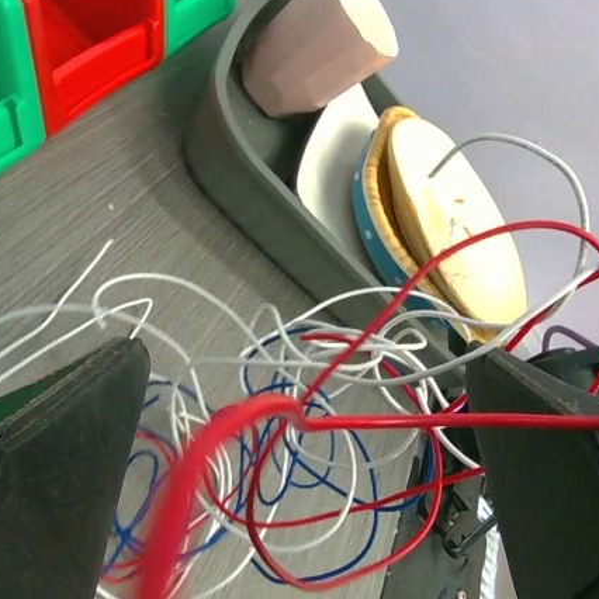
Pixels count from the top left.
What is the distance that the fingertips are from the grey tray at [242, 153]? 20.3 cm
